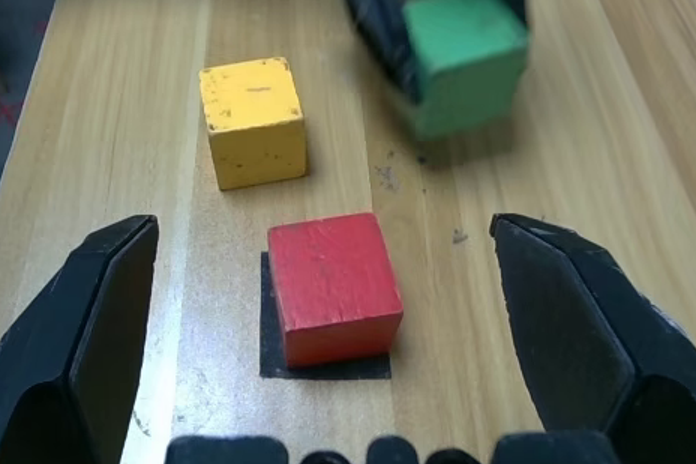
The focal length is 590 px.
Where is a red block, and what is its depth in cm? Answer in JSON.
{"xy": [332, 287], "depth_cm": 19.6}
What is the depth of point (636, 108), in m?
0.28
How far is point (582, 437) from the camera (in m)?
0.06
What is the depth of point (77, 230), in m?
0.26
